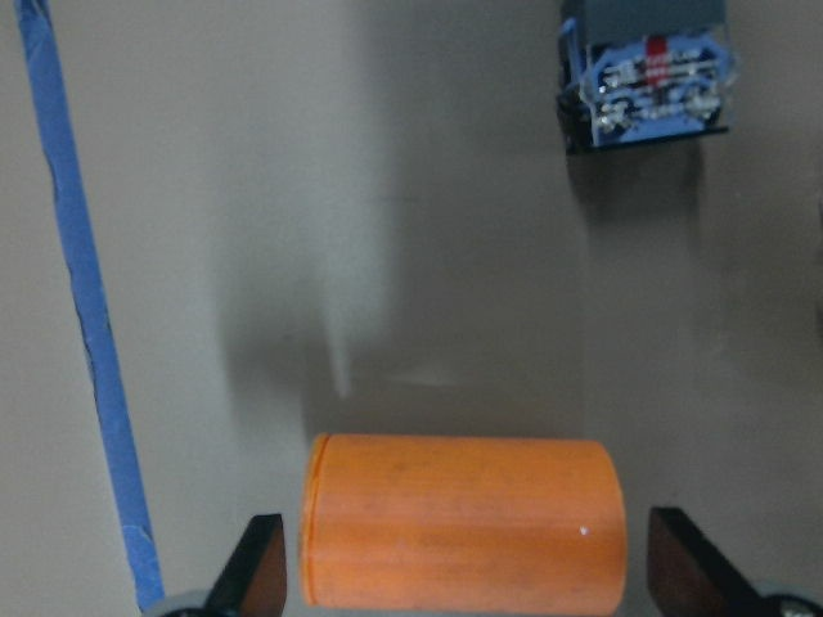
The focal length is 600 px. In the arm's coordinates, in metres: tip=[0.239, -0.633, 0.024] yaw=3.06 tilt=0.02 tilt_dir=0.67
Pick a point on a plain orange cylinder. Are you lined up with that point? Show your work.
Plain orange cylinder: pixel (462, 514)
Where the gripper would land: (461, 524)
Error right in the image ≈ 0.000 m
Error up in the image ≈ 0.009 m
Image right, in the arm's axes = (cos(yaw), sin(yaw)) = (cos(3.06), sin(3.06)) = (-0.997, 0.082)
Image up, in the arm's axes = (-sin(yaw), cos(yaw)) = (-0.082, -0.997)
Move = error right * image right + error up * image up = 0.000 * (-0.997, 0.082) + 0.009 * (-0.082, -0.997) = (-0.001, -0.009) m
New position = tip + move = (0.239, -0.633) + (-0.001, -0.009) = (0.238, -0.642) m
Length of the move = sqrt((-0.001)^2 + (-0.009)^2) = 0.009 m
Lined up (within 0.02 m)? 0.009 < 0.02, so yes
